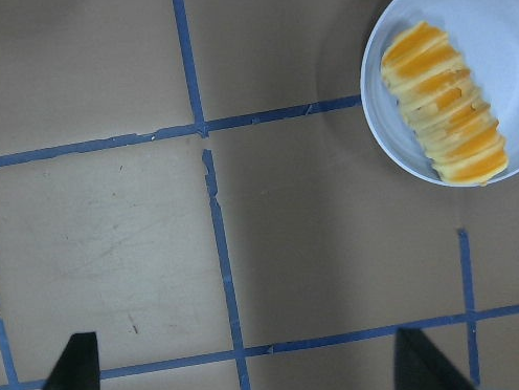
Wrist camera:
Query: How far the fingers are from the plate near (511,13)?
A) 44.0 centimetres
B) 30.6 centimetres
Result: A
Query: up or down in the picture so the gripper points at the bread near (444,103)
A) down
B) up
Result: B
Query: Must the jaws be moved left so they line up with the bread near (444,103)?
A) No
B) Yes
Result: A
Query: Forward gap along the tool axis between gripper tips and the bread near (444,103)?
A) 16.0 centimetres
B) 26.8 centimetres
Result: B
